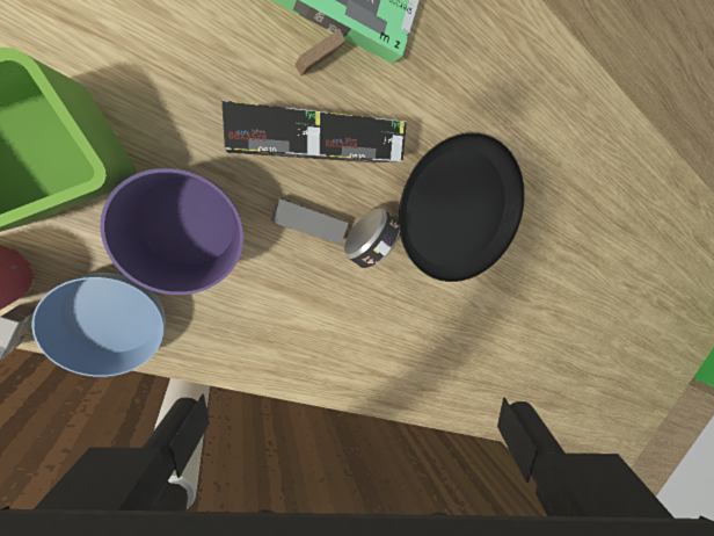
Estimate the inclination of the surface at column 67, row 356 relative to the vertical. roughly 7°
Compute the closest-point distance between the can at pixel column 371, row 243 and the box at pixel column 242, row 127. roughly 6.1 cm
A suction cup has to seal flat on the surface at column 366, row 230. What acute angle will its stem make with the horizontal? roughly 0°
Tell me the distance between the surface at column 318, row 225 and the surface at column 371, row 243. roughly 8.2 cm
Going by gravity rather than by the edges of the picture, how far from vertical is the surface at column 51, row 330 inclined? roughly 13°
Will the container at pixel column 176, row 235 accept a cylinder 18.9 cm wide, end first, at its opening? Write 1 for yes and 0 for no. 0
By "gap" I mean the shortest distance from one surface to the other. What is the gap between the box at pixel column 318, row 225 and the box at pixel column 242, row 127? roughly 5.3 cm
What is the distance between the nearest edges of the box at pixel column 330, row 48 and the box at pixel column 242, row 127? roughly 5.3 cm
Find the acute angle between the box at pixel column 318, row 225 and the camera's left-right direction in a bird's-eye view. roughly 21°
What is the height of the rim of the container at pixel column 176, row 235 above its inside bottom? roughly 9.0 cm
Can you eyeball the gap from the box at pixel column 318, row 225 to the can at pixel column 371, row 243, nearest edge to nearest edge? roughly 0.8 cm
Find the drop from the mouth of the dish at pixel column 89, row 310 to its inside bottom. roughly 4.1 cm
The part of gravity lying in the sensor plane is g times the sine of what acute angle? roughly 25°
